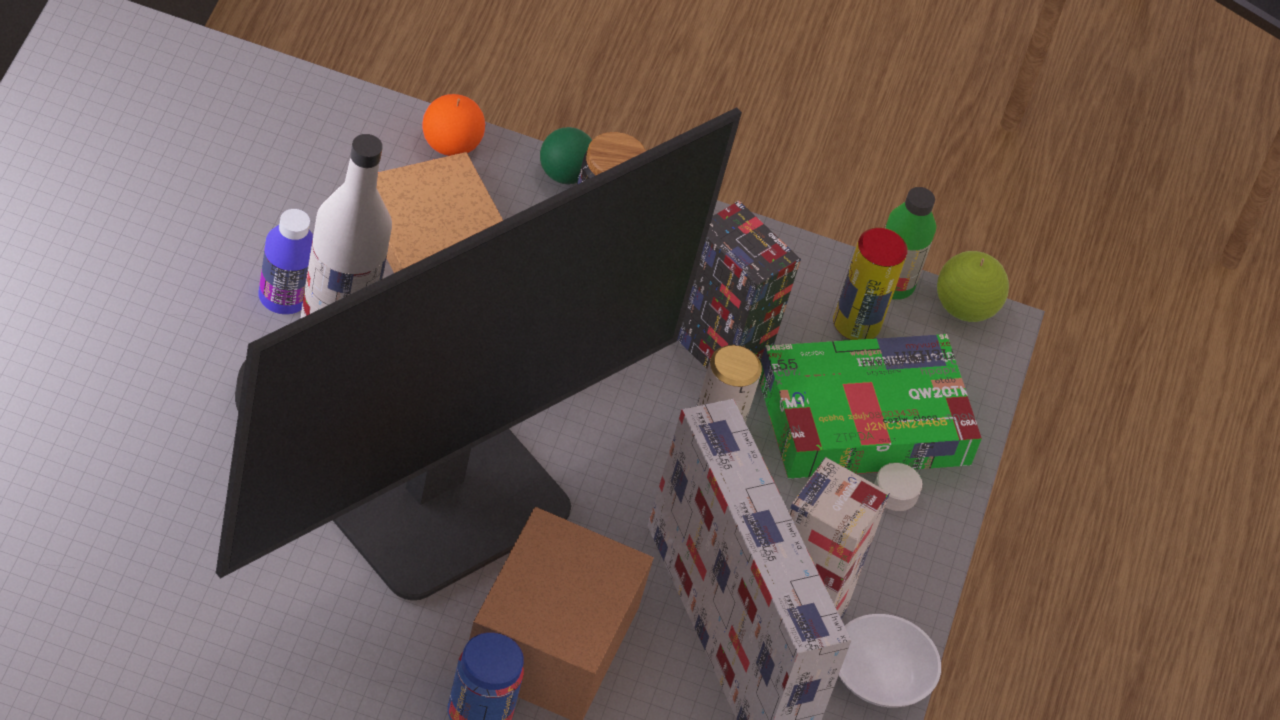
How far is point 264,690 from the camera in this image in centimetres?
356.3

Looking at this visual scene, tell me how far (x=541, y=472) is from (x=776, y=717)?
0.40 meters

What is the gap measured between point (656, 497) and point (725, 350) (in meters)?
0.17

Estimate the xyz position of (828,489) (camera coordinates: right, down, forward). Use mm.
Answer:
(181, 125, 3570)

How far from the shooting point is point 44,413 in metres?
3.72

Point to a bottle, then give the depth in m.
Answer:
[349, 232], 3.672 m

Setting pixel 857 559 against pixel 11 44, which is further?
pixel 11 44

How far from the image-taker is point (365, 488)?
359.3 cm

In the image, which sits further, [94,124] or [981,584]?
[981,584]

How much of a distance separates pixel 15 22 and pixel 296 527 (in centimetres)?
135.6

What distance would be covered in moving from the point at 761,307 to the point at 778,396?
9.9 centimetres

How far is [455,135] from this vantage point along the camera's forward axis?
3989mm

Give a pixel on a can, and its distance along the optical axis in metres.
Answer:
(870, 284), 3.890 metres

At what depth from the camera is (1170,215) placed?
5.37 metres

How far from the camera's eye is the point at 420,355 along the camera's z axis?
3472 millimetres

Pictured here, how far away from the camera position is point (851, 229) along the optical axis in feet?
17.20

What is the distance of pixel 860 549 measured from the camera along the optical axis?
3.59 meters

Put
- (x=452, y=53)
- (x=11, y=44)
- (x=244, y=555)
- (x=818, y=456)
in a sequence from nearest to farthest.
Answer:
(x=244, y=555) → (x=818, y=456) → (x=11, y=44) → (x=452, y=53)

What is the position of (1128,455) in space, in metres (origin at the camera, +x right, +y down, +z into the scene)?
(0.668, 0.131, 5.069)
